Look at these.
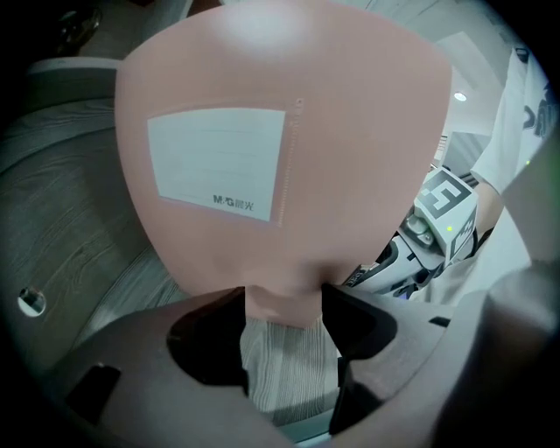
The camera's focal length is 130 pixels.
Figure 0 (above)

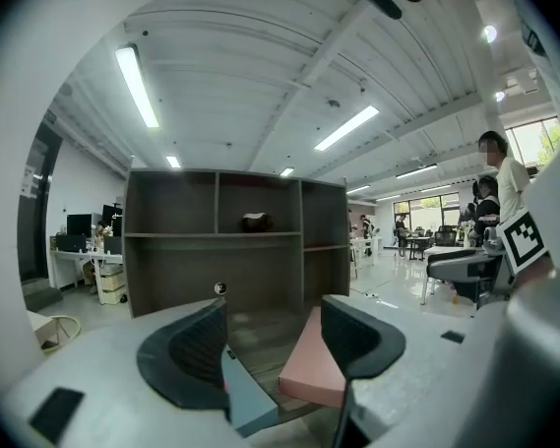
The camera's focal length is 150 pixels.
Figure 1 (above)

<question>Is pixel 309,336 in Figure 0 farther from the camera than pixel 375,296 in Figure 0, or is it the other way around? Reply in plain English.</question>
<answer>When pixel 309,336 in Figure 0 and pixel 375,296 in Figure 0 are compared by camera distance, the farther is pixel 309,336 in Figure 0.</answer>
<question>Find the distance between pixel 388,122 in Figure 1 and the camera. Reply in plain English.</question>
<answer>From the lens, pixel 388,122 in Figure 1 is about 206.0 centimetres away.</answer>
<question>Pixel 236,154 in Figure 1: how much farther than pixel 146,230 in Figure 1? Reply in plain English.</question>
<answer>Along the depth axis, pixel 236,154 in Figure 1 lies beyond pixel 146,230 in Figure 1 by 282.8 centimetres.</answer>
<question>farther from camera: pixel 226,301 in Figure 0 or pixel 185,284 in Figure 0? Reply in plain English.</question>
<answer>For pixel 226,301 in Figure 0 versus pixel 185,284 in Figure 0, the deeper object is pixel 185,284 in Figure 0.</answer>
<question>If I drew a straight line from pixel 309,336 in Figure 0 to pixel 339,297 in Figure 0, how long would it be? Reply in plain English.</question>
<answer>The 3D distance between pixel 309,336 in Figure 0 and pixel 339,297 in Figure 0 comes to 20.2 centimetres.</answer>
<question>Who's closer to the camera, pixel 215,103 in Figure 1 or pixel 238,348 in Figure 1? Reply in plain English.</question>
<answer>Of pixel 215,103 in Figure 1 and pixel 238,348 in Figure 1, nearest the camera position is pixel 238,348 in Figure 1.</answer>
